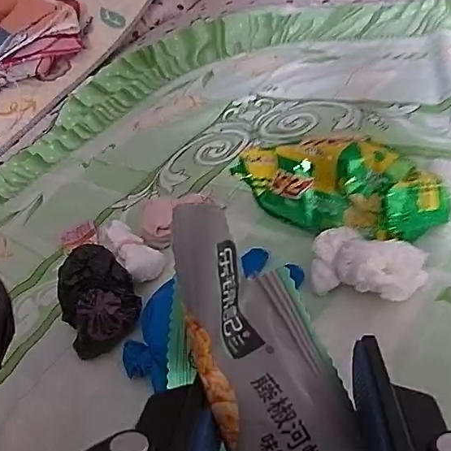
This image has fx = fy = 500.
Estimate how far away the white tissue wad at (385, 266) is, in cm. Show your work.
Actual span ≈ 8.0 cm
Edge pixels: (312, 259), (426, 270)
Apparent span = √((426 − 312)² + (270 − 259)²) = 115 px
Depth = focal length × actual span ÷ apparent span = 500 × 8.0 ÷ 115 = 34.8 cm
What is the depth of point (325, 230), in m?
0.361
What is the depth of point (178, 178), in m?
0.559
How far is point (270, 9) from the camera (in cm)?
98.9
